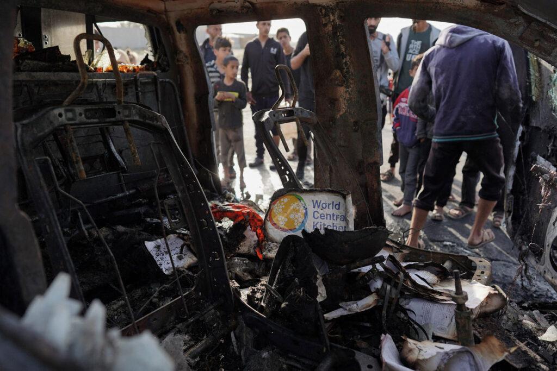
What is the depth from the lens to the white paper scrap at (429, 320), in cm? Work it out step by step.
Opposite edges: (400, 304), (454, 312)
Physical size across the view ≈ 31.7 cm
Apparent size = √((454 - 400)² + (312 - 304)²) = 55 px
Focal length ≈ 410 px
Distance = focal length · physical size / apparent size = 410 · 31.7 / 55 = 236.3 cm
